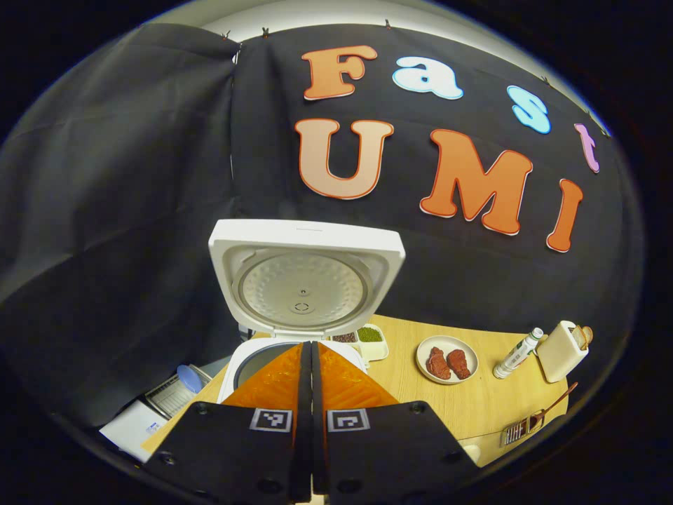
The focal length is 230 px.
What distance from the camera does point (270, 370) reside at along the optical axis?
0.335 ft

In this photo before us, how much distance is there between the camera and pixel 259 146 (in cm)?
76.0

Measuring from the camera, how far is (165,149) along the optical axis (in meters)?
0.464

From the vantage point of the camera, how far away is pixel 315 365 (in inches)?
4.31

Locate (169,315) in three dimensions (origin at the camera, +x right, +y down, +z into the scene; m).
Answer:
(-0.599, 0.263, 0.617)

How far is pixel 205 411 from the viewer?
0.169 ft

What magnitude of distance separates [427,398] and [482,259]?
483 mm

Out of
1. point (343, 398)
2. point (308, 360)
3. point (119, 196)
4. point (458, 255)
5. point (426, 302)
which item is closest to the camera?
point (343, 398)

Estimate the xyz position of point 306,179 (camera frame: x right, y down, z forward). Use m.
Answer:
(-0.105, -0.305, 0.773)

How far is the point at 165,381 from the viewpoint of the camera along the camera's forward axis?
2.110 feet

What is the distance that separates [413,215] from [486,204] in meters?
0.244

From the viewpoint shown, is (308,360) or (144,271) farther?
(144,271)

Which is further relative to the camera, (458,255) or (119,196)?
(458,255)

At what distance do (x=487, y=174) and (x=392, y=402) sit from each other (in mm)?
712

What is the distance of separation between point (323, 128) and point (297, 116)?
4.93 inches

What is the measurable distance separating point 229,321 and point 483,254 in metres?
1.166

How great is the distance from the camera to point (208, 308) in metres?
0.842

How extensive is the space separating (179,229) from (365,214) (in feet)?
2.078

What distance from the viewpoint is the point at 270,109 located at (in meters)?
0.682

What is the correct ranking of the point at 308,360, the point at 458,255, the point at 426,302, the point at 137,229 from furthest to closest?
the point at 426,302
the point at 458,255
the point at 137,229
the point at 308,360

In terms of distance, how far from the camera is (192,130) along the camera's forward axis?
541mm

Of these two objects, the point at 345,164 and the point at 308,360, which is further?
the point at 345,164

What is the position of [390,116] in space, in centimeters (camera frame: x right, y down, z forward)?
(18.8, -48.9, 57.7)
